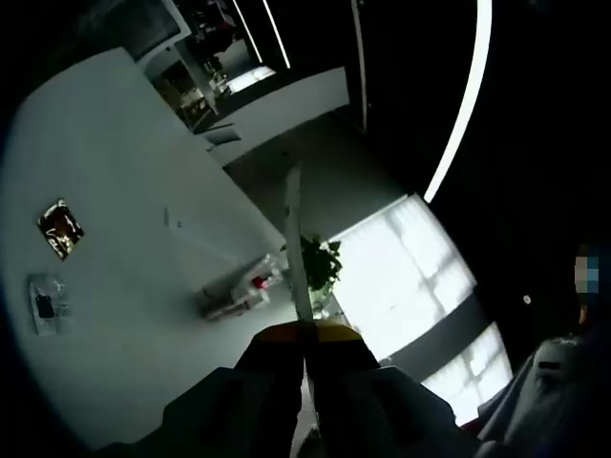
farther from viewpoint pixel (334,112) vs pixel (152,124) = Pixel (334,112)
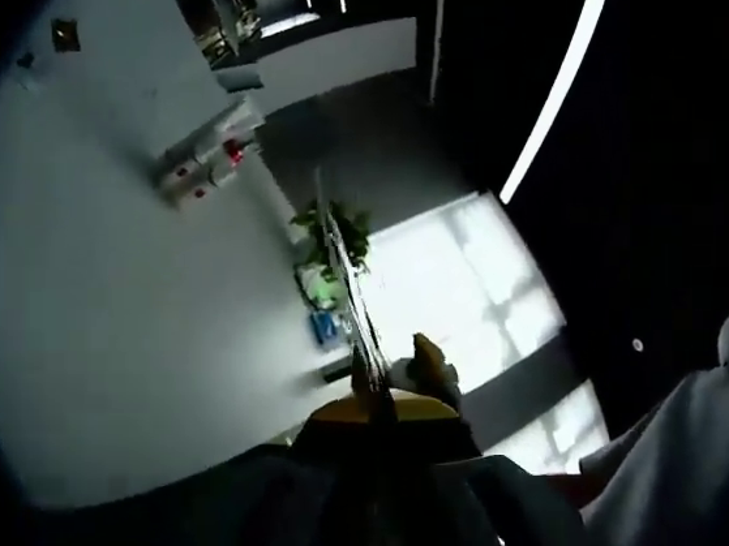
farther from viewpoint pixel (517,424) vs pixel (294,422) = Pixel (517,424)
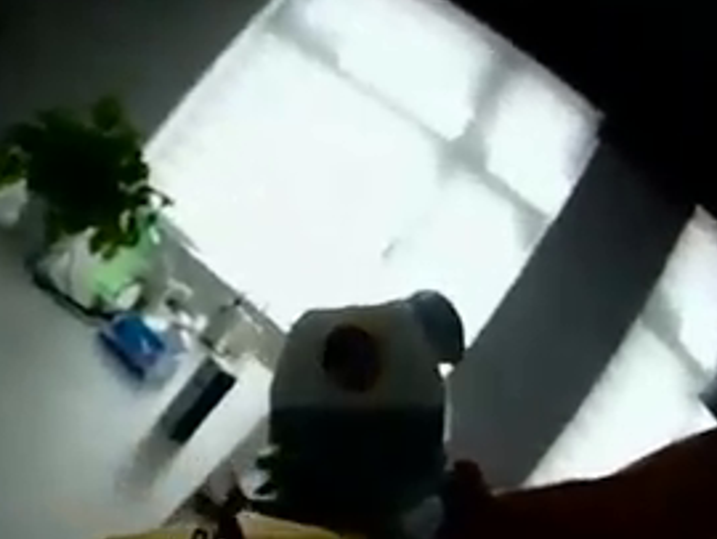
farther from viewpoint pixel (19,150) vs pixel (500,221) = Pixel (500,221)
